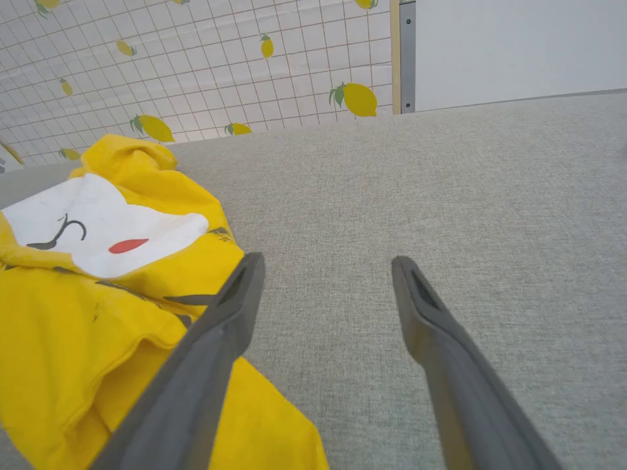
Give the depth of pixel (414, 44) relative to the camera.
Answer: Somewhere near 84.7 cm.
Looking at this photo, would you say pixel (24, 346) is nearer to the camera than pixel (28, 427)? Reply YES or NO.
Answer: NO
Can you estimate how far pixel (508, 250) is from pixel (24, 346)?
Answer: The distance is about 25.2 cm.
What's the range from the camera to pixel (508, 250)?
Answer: Pixel (508, 250) sits about 17.1 cm away.
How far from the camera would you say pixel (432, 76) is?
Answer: 89.8 cm, roughly.
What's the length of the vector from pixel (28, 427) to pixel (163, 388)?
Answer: It comes to 12.7 cm.
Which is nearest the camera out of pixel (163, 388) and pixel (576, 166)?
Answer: The nearer one is pixel (163, 388).
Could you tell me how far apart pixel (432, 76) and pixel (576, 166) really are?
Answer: It's about 80.3 cm.
